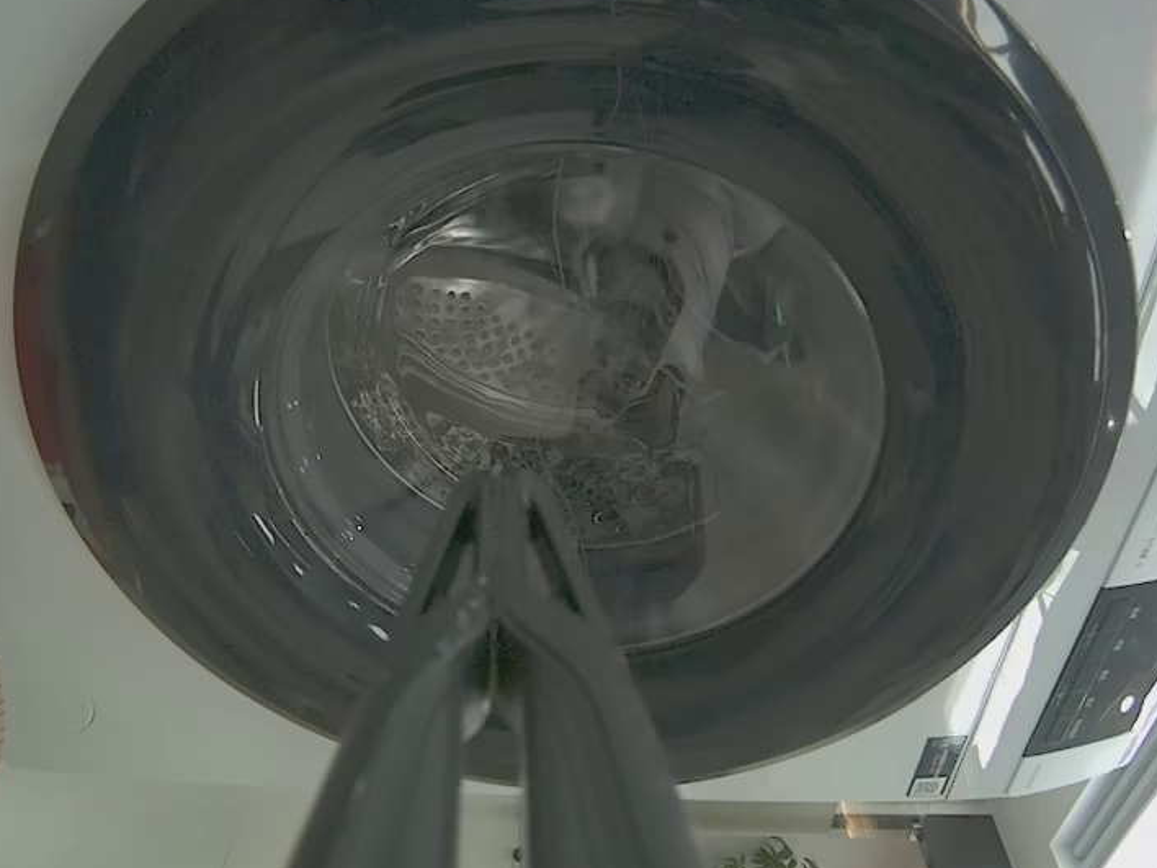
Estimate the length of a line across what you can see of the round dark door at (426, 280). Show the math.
Physical size ≈ 43.8 cm
Endpoints: (23, 229), (1131, 370)
Apparent size = sqrt((1131 - 23)^2 + (370 - 229)^2) = 1117 px
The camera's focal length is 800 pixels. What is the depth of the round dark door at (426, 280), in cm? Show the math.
Depth = focal length * physical size / apparent size = 800 * 43.8 / 1117 = 31.4 cm
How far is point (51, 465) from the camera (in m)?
0.37
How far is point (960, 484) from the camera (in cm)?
34.4
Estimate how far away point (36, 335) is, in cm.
33.6
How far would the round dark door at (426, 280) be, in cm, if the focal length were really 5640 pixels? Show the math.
Depth = focal length * physical size / apparent size = 5640 * 43.8 / 1117 = 221.2 cm
